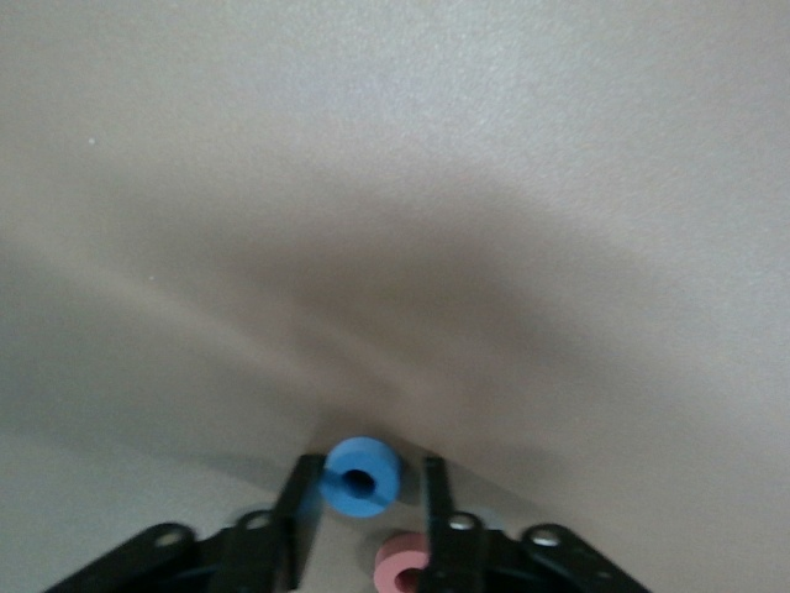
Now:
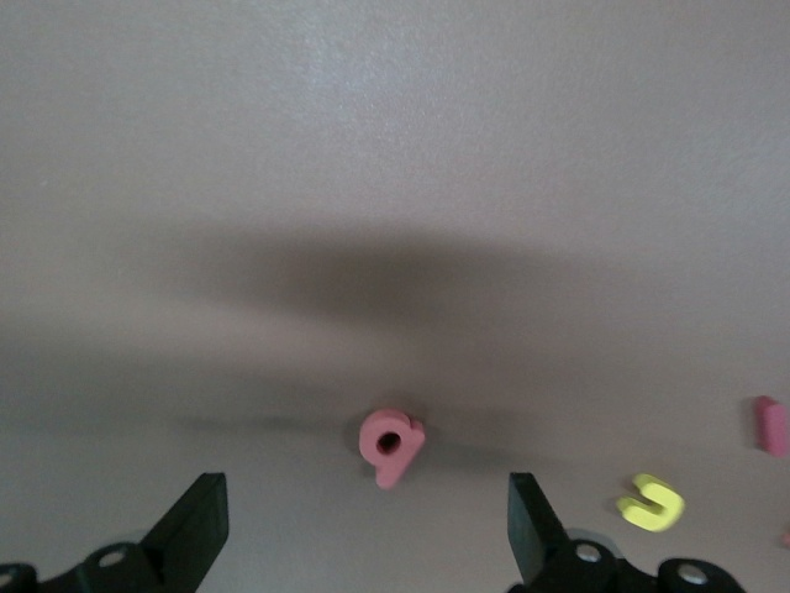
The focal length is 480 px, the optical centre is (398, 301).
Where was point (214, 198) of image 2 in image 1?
[302, 227]
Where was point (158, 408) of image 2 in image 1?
[147, 448]
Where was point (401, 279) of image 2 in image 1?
[499, 397]
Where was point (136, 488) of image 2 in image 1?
[89, 527]
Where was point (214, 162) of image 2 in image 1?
[318, 183]
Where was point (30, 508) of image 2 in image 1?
out of view
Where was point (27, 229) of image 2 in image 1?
[55, 189]
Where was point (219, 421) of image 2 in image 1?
[215, 486]
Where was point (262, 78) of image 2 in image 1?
[419, 97]
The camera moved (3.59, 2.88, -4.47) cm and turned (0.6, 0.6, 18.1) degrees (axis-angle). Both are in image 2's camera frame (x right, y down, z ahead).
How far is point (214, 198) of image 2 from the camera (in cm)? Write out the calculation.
Same point in image 1: (302, 227)
Lens distortion: small
Without the rotation = (302, 227) rotated by (-0.6, -0.6, -18.1) degrees = (279, 266)
Disparity in y = 266 - 198 = 68 px
Pixels from centre = 266 - 301 = -35 px
Depth = (focal length * move down - pixels from centre * move ahead) / disparity = (480 * 2.88 - (-35) * (-4.47)) / 68 = (1382.4 - 156.45) / 68 = 1225.95 / 68 = 18.0 cm
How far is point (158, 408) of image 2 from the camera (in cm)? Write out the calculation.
Same point in image 1: (147, 448)
Lens distortion: small
Without the rotation = (147, 448) rotated by (-0.6, -0.6, -18.1) degrees = (199, 526)
Disparity in y = 526 - 408 = 118 px
Pixels from centre = 526 - 301 = 225 px
Depth = (focal length * move down - pixels from centre * move ahead) / disparity = (480 * 2.88 - 225 * (-4.47)) / 118 = (1382.4 - (-1005.75)) / 118 = 2388.15 / 118 = 20.2 cm
